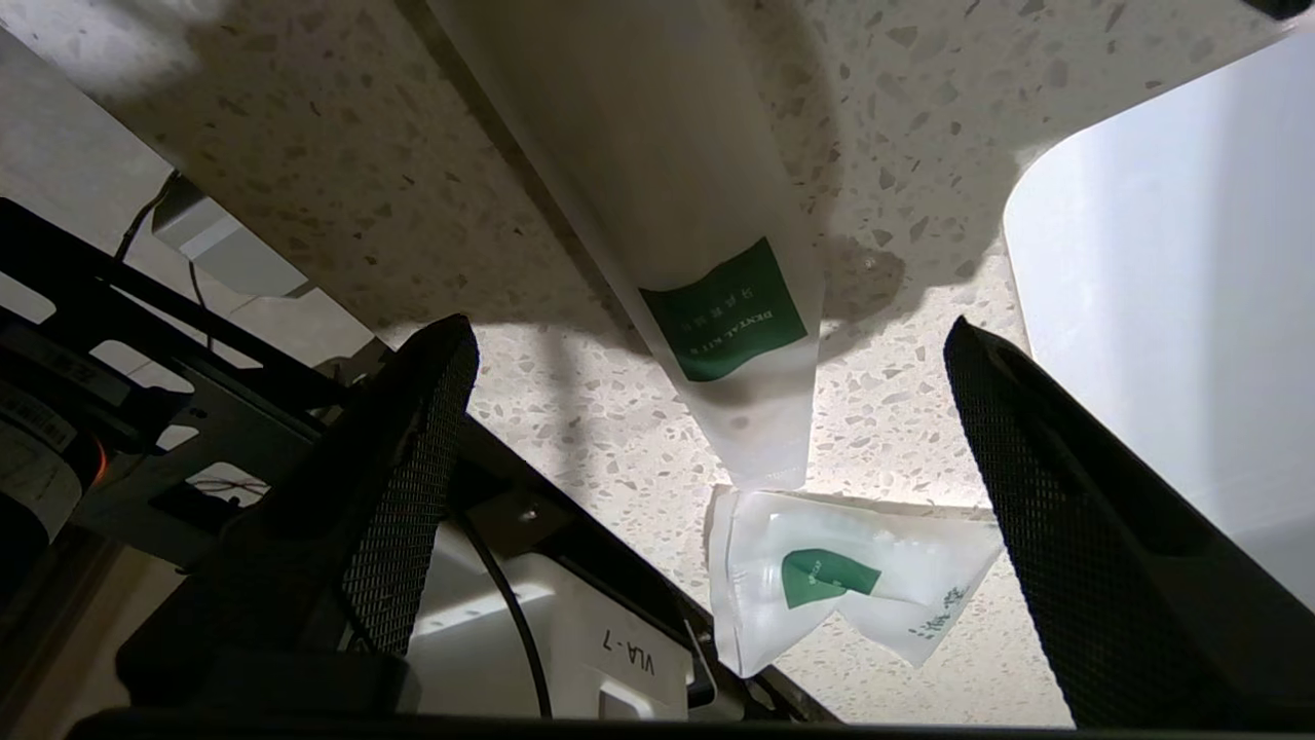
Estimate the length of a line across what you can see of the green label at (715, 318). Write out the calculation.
Real size ≈ 2.6 cm
Opposite edges: (667, 339), (786, 288)
Size in the image = √((786 − 667)² + (339 − 288)²) = 129 px
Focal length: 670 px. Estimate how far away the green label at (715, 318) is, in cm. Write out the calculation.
Depth = focal length × real size / size in the image = 670 × 2.6 / 129 = 13.5 cm
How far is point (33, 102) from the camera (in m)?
1.00
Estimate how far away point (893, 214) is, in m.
0.13
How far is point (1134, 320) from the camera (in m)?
0.15
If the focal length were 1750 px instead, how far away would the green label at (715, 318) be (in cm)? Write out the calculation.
Depth = focal length × real size / size in the image = 1750 × 2.6 / 129 = 35.3 cm
